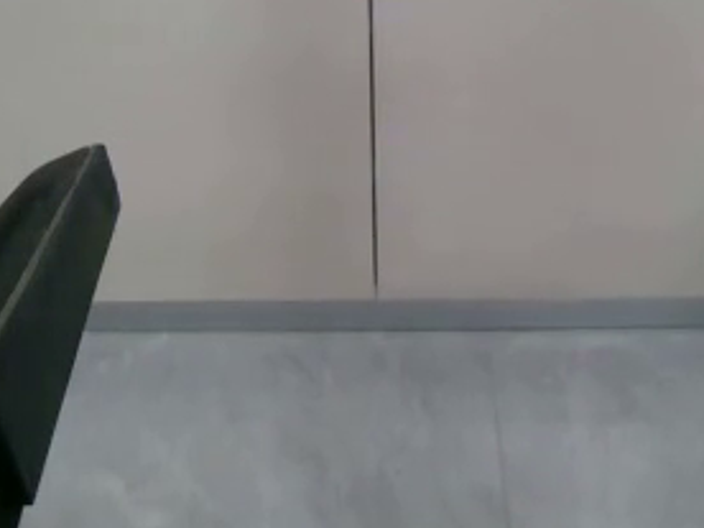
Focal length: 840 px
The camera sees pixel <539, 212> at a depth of 771 mm.
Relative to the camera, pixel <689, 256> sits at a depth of 819 mm.
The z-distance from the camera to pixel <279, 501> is 855 mm.
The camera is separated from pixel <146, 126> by 684 mm.
